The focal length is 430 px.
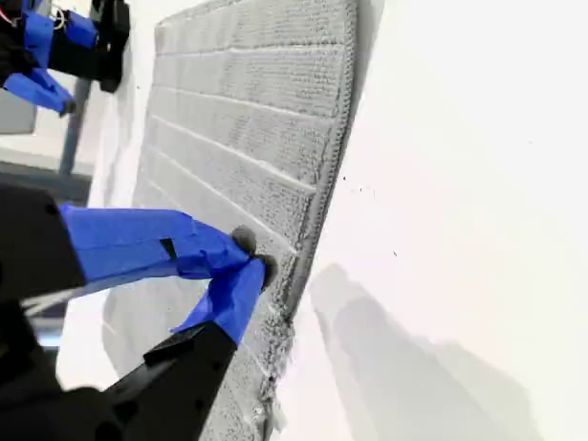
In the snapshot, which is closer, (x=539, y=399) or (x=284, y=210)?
(x=539, y=399)

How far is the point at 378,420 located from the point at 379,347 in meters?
0.021

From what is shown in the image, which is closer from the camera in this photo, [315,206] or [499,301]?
[499,301]

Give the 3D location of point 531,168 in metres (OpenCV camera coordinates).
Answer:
(0.055, -0.012, 0.101)

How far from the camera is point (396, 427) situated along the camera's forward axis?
0.126m

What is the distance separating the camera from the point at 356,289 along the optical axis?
148mm

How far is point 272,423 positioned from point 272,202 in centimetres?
9.1

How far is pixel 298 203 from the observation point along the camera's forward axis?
0.567 ft

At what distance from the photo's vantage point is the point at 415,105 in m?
0.132

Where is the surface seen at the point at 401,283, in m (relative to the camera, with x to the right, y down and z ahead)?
(0.033, 0.019, 0.133)

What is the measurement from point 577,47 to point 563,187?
0.031 metres

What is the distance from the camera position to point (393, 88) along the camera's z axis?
140 mm

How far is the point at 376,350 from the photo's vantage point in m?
0.138

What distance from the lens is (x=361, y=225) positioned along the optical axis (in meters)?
0.148

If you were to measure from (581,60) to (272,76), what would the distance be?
0.137 m

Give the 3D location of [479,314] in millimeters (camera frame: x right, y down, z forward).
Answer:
(47, 24, 110)

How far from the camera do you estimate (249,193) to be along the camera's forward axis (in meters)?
0.209

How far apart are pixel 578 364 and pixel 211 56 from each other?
0.834 ft

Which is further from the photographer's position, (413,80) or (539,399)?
(413,80)

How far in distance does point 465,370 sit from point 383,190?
0.191 feet

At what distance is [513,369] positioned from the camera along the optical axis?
0.325 feet
